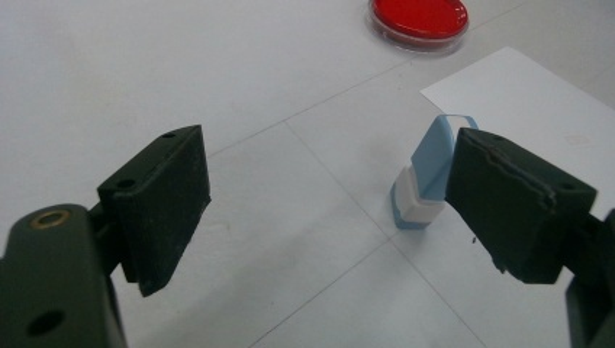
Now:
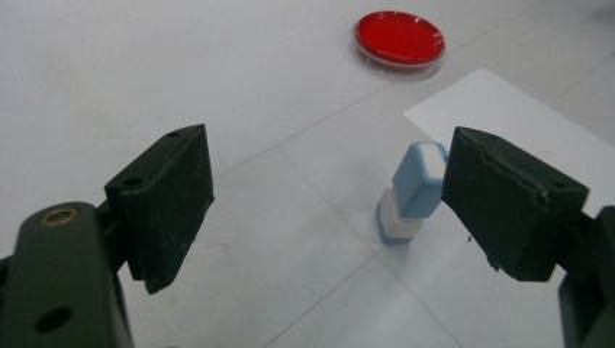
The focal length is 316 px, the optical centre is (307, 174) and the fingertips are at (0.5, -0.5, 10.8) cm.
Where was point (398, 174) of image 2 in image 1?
[419, 152]
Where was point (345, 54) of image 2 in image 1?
[360, 27]
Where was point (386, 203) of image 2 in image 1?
[403, 184]
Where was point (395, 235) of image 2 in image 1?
[411, 219]
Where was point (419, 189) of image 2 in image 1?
[446, 166]
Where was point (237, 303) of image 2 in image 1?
[238, 286]
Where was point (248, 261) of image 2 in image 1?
[251, 242]
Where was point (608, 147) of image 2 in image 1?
out of view
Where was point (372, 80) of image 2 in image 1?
[388, 55]
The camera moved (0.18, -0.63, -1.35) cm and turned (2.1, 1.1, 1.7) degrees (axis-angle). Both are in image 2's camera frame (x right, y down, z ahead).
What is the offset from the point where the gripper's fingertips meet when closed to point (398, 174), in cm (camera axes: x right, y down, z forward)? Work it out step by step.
Same point in image 1: (419, 152)
Lens distortion: small
Without the rotation = (419, 152) rotated by (-2.1, -1.1, -1.7) degrees = (411, 161)
Disparity in x = 411 - 398 = 13 px
Pixels from centre = 411 - 307 = 104 px
Depth = (focal length · move right - pixels from centre · move ahead) / disparity = (316 · 0.18 - 104 · (-1.35)) / 13 = (56.88 - (-140.4)) / 13 = 197.28 / 13 = 15.2 cm
Right of the camera = (x - centre x) · depth / focal length = (398 - 307) · 15.2 / 316 = 4.4 cm
Down from the camera = (y - centre y) · depth / focal length = (174 - 174) · 15.2 / 316 = 0.0 cm
From the fingertips = (right, down, depth) - fingertips = (4.4, 0.0, 15.2) - (0.5, -0.5, 10.8) = (3.9, 0.5, 4.4) cm
If I closed now, would that point be between the fingertips? no
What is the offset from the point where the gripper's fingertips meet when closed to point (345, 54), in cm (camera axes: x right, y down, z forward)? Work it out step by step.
Same point in image 1: (360, 27)
Lens distortion: small
Without the rotation = (360, 27) rotated by (-2.1, -1.1, -1.7) degrees = (349, 40)
Disparity in y = 40 - 54 = -14 px
Pixels from centre = 40 - 174 = -134 px
Depth = (focal length · move down - pixels from centre · move ahead) / disparity = (316 · (-0.63) - (-134) · (-1.35)) / (-14) = (-199.08 - 180.9) / (-14) = -379.98 / (-14) = 27.1 cm
Right of the camera = (x - centre x) · depth / focal length = (345 - 307) · 27.1 / 316 = 3.3 cm
Down from the camera = (y - centre y) · depth / focal length = (54 - 174) · 27.1 / 316 = -10.3 cm
From the fingertips = (right, down, depth) - fingertips = (3.3, -10.3, 27.1) - (0.5, -0.5, 10.8) = (2.8, -9.8, 16.3) cm
If I closed now, would that point be between the fingertips? no
